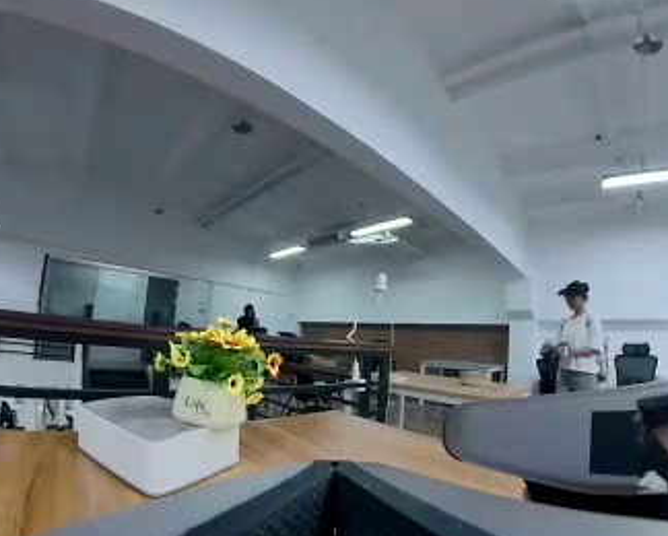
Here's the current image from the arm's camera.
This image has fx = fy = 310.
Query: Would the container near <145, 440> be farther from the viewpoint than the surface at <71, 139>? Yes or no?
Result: No
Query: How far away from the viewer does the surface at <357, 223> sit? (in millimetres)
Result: It's 5946 mm away.
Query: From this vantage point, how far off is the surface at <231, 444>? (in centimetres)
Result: 48.6 cm from the camera.
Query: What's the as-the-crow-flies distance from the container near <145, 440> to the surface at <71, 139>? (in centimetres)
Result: My estimate is 551.8 cm.
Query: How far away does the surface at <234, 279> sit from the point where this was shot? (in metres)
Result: Looks like 6.748 m.
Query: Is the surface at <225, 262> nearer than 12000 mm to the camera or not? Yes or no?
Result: Yes
